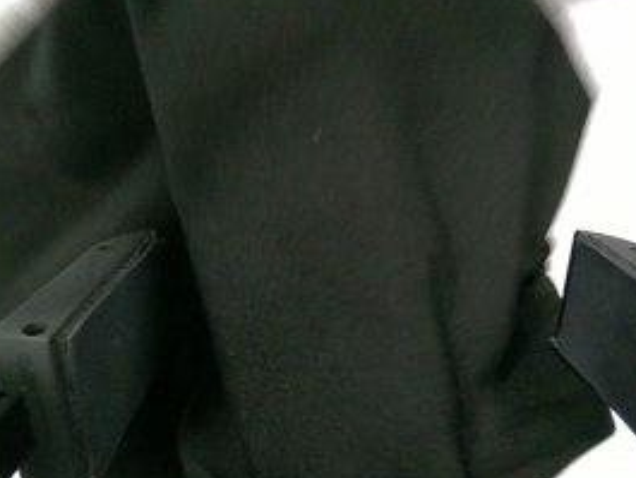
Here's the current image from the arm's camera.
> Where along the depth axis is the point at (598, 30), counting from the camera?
Roughly 7.4 in.
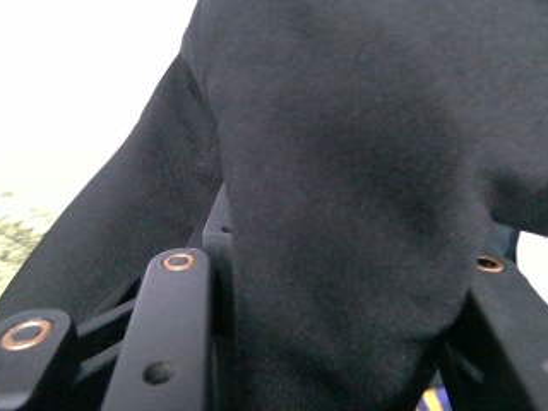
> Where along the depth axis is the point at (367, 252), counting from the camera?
Roughly 2.6 in.
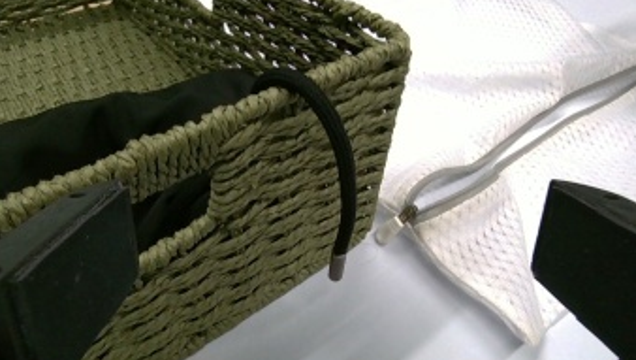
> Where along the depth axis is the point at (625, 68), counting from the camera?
Roughly 14.6 in.
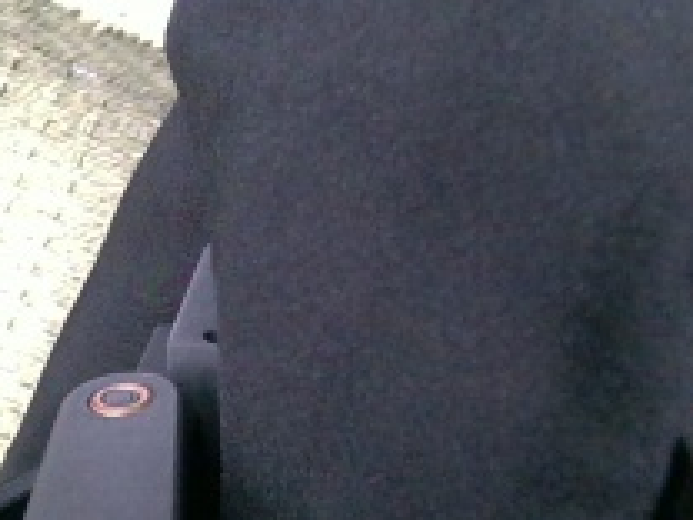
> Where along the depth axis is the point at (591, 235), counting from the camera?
Roughly 2.6 in.
